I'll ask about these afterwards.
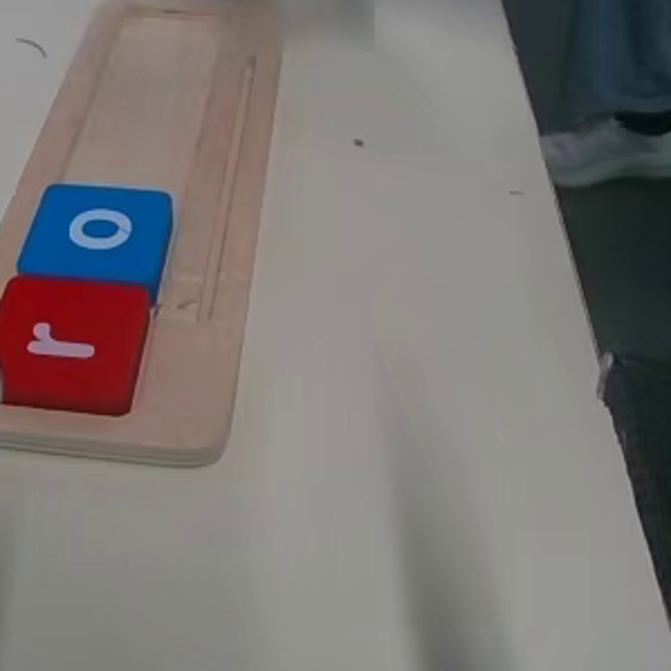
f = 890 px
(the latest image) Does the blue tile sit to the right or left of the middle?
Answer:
left
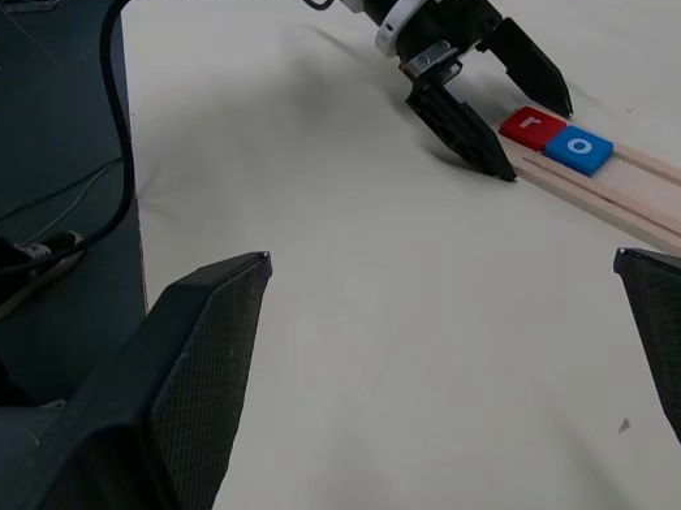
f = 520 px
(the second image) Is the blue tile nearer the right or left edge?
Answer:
right
